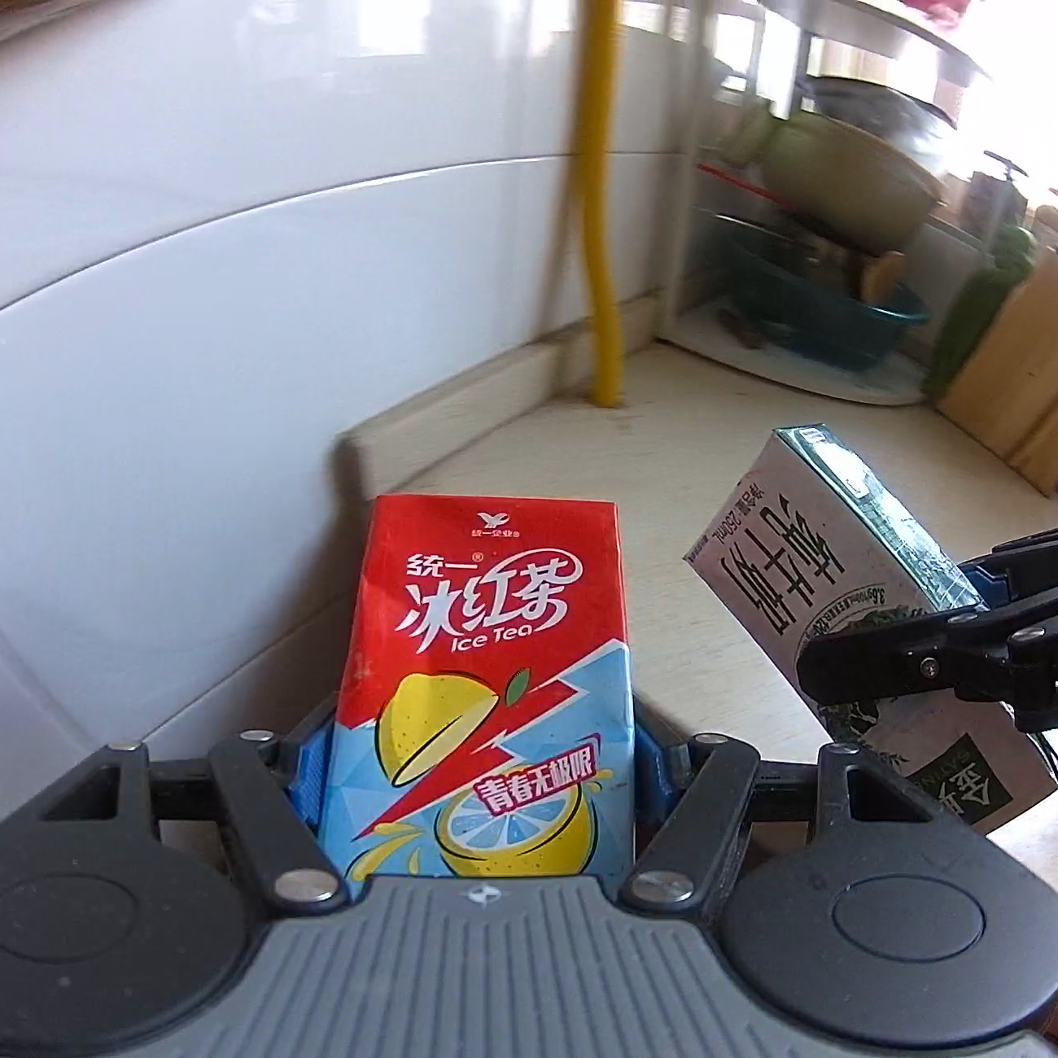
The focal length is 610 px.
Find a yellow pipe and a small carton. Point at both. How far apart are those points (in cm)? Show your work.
Yellow pipe: pixel (592, 215), depth ≈ 33.8 cm
Small carton: pixel (484, 732), depth ≈ 11.2 cm
Gap in the image plane ≈ 26.4 cm
Depth gap = 33.8 − 11.2 = 22.6 cm
Straight-line distance = √(gap in the image plane² + depth gap²) = √(26.4² + 22.6²) = 34.8 cm
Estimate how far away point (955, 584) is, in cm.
13.5
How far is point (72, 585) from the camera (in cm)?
22.1
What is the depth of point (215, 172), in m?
0.179
